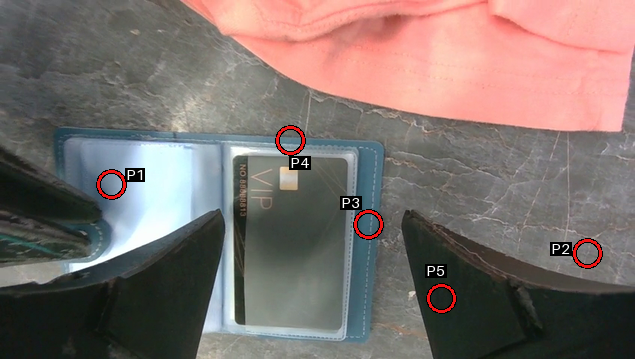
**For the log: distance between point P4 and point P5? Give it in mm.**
About 95 mm

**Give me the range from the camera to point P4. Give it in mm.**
About 158 mm

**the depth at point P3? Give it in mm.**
About 164 mm

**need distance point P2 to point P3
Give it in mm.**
About 116 mm

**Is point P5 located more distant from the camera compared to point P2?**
Nope

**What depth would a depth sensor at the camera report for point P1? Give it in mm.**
About 151 mm

